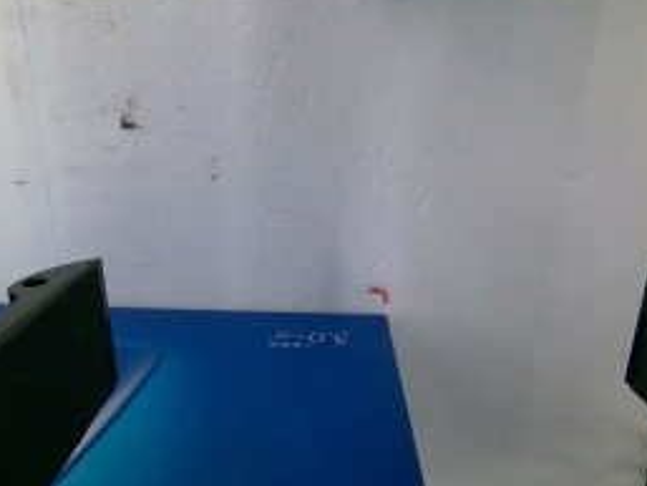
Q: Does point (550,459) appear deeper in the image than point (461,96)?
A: Yes.
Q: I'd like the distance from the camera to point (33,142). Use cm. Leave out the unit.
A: 24.2
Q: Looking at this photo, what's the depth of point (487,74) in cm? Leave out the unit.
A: 23.3
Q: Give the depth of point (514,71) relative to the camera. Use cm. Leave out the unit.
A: 23.2
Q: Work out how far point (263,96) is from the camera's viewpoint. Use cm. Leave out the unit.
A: 23.6
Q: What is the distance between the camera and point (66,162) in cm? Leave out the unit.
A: 24.4
